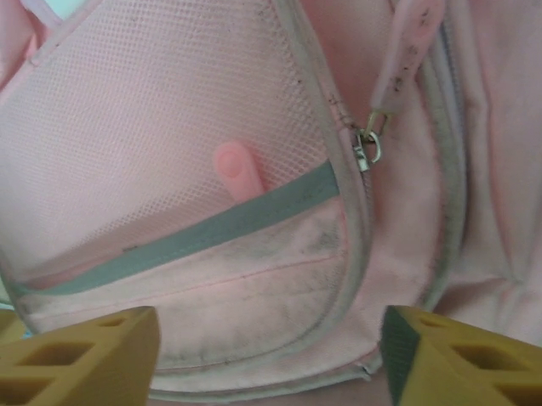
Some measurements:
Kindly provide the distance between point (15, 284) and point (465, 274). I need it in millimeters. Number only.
250
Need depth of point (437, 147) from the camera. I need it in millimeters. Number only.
126
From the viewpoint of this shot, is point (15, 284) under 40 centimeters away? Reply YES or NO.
YES
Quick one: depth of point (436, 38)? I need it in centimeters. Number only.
11.5
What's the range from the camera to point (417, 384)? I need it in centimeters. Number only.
7.5
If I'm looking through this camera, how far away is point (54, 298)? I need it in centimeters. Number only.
19.4
